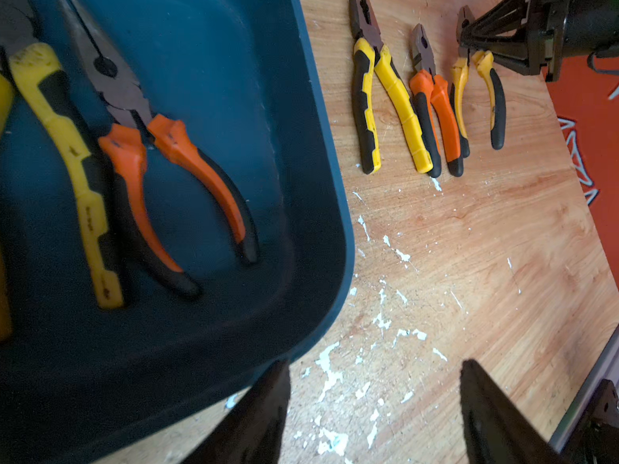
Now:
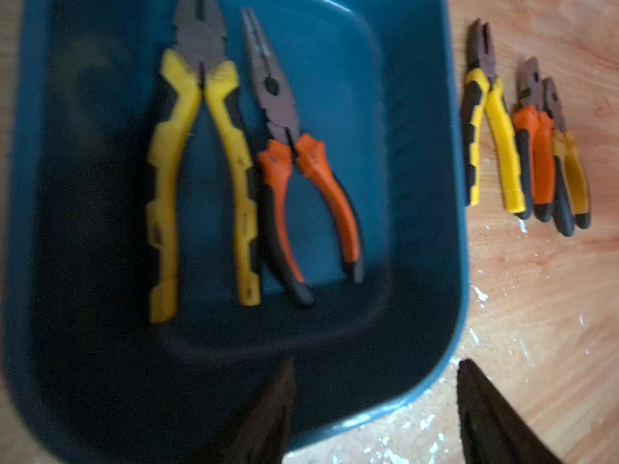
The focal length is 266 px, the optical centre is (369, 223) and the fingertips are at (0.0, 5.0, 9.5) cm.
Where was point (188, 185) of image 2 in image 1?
[13, 188]
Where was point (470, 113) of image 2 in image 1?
[360, 82]
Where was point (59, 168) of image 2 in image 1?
out of view
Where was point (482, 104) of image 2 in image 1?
[371, 71]
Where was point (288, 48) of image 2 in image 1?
[132, 31]
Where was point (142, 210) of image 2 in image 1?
out of view
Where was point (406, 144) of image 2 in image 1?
[282, 116]
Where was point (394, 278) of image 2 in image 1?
[295, 252]
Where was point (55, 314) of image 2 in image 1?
out of view
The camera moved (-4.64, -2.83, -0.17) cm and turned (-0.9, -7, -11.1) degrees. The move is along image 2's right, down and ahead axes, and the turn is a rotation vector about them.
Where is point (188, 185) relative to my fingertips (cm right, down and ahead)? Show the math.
In image 1: (13, 188)
Lens distortion: small
Without the rotation = (13, 188) rotated by (0.9, 7, 11.1) degrees = (101, 132)
Disparity in x = 101 − 188 = -87 px
Pixels from centre = 101 − 369 = -268 px
Depth = (focal length × move right − pixels from centre × move ahead) / disparity = (266 × (-4.64) − (-268) × (-0.17)) / (-87) = (-1234.24 − 45.56) / (-87) = -1279.8 / (-87) = 14.7 cm
Right of the camera ≈ -10.0 cm
Down from the camera ≈ -1.9 cm
From the fingertips = (right, down, depth) − fingertips = (-10.0, -1.9, 14.7) − (0.0, 5.0, 9.5) = (-10.0, -6.9, 5.2) cm
Between the fingers? no
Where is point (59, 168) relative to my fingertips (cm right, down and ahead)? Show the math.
In image 1: out of view, so can't triangulate
Depth by eye ≈ 8.4 cm
Right of the camera ≈ -9.9 cm
Down from the camera ≈ -1.6 cm
From the fingertips = (right, down, depth) − fingertips = (-9.9, -1.6, 8.4) − (0.0, 5.0, 9.5) = (-9.9, -6.6, -1.1) cm
Between the fingers? no
